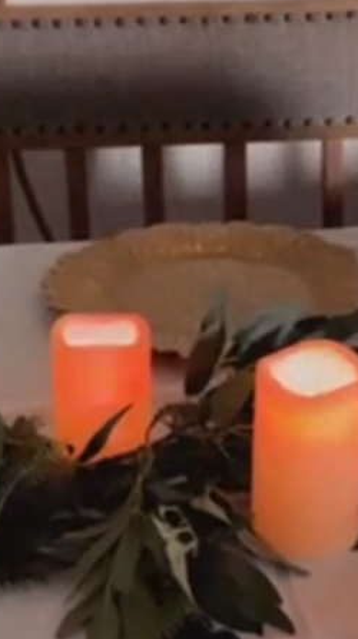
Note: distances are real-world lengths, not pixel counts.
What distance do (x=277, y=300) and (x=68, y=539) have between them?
344 mm

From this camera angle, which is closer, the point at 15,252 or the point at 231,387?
the point at 231,387

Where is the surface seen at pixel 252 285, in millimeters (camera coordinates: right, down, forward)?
(56, -26, 1055)

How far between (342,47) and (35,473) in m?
0.71

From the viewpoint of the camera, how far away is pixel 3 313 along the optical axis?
1033 millimetres

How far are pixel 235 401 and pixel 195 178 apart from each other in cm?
97

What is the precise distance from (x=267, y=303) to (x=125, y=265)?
13 centimetres

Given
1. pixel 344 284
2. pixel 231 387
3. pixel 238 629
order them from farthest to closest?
pixel 344 284, pixel 231 387, pixel 238 629

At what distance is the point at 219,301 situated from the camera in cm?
88

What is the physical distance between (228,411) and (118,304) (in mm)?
235

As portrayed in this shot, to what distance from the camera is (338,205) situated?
4.60 feet

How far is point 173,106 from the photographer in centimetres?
134

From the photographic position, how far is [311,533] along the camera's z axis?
75cm

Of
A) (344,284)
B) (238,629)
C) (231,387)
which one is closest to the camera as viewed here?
(238,629)

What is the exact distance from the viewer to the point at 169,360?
96cm

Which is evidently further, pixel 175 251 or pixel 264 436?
pixel 175 251

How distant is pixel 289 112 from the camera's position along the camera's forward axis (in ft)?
4.45

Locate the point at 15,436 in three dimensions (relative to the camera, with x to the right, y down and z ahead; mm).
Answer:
(-97, 69, 819)

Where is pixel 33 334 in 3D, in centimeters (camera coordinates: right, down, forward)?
(-11, 1, 100)

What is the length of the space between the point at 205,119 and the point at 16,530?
68cm

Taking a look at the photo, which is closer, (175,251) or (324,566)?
(324,566)

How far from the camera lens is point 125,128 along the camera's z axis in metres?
1.34

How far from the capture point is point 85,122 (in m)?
1.33
